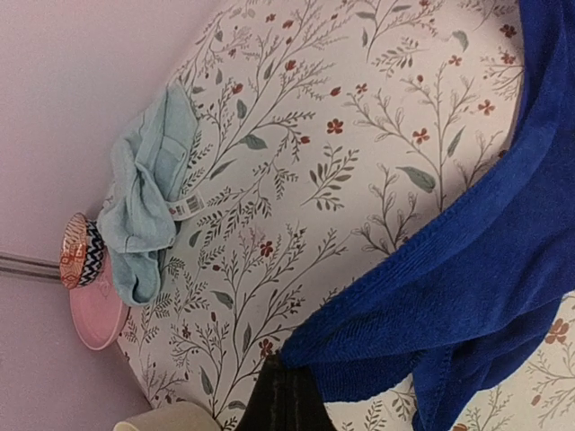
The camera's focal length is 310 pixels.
- From where this photo was taken, how far away is the spot at pixel <531, 221>? (in cm)
- 16.0 centimeters
- how far apart the spot at pixel <287, 80> and the spot at pixel <64, 355>
(in cm)
- 49.8 centimeters
- From this vantage point, how far off is the spot at pixel <128, 330>? (in cm)
- 36.5 centimeters
- Give me the depth of the spot at pixel <64, 355>. (in cm)
- 34.9 centimeters
- Distance, the spot at pixel <128, 330> to the spot at pixel <427, 27>? (in cm)
- 51.0 centimeters
